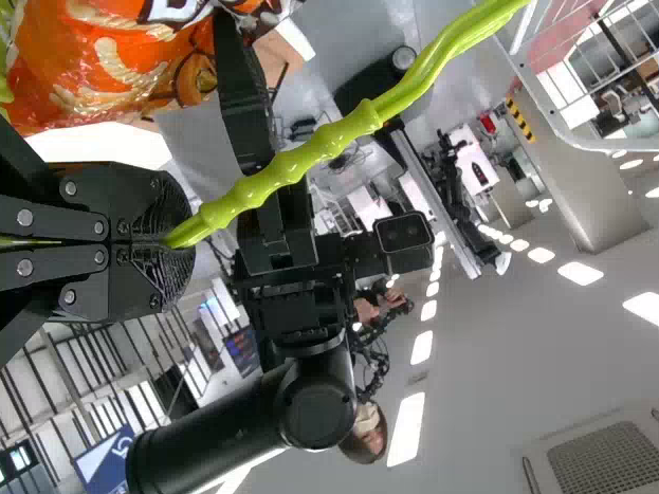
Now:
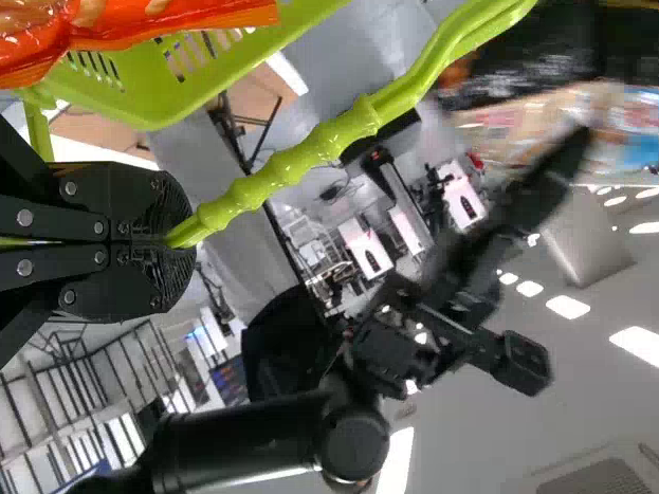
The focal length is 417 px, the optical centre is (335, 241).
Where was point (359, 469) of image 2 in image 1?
moved
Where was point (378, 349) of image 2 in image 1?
moved
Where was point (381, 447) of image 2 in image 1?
moved
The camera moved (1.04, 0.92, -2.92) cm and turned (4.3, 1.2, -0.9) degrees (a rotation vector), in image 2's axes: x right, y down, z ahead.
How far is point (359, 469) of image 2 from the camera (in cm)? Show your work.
Match in image 1: it moved, so can't triangulate
Depth ≈ 38.0 cm
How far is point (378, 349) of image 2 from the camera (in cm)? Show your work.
Match in image 1: it moved, so can't triangulate
Depth ≈ 38.5 cm
